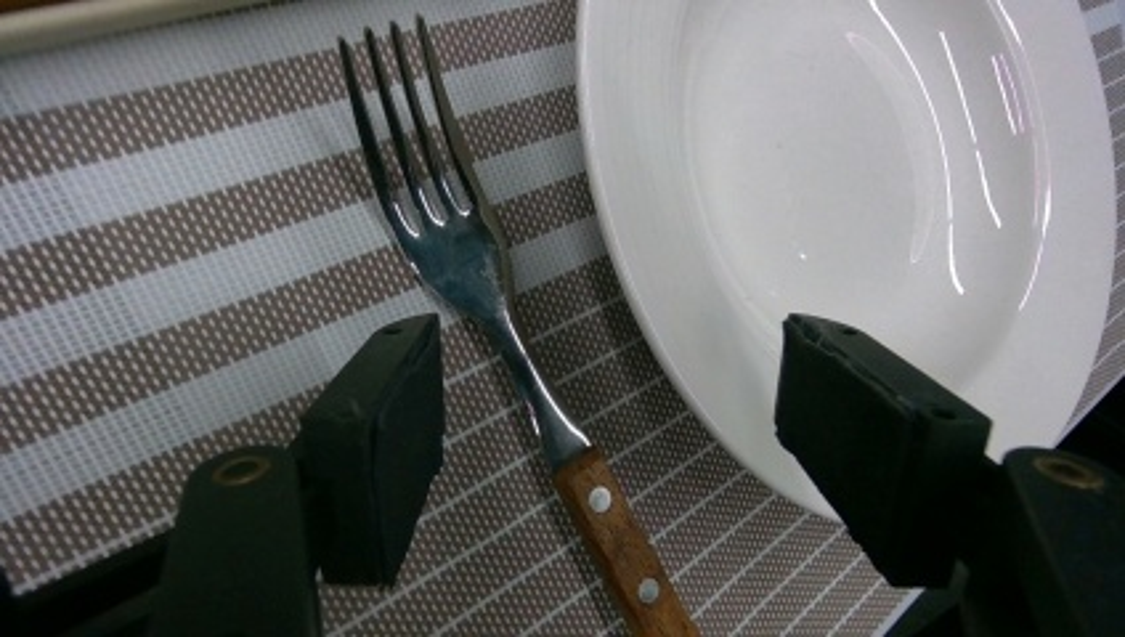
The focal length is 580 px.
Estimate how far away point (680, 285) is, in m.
0.126
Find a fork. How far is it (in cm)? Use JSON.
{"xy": [452, 234], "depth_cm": 13.4}
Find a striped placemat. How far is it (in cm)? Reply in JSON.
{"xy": [205, 272], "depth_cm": 11.5}
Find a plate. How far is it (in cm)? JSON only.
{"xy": [850, 163], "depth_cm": 18.8}
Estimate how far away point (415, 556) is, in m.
0.130
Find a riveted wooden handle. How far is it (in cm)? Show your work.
Pixel: (587, 487)
Edge pixels: (598, 564), (645, 539)
Span in the image = √((645 − 598)² + (564 − 539)²) = 53 px
True span ≈ 1.3 cm
Distance = focal length × true span / span in the image = 580 × 1.3 / 53 = 14.2 cm
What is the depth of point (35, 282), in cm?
10.4
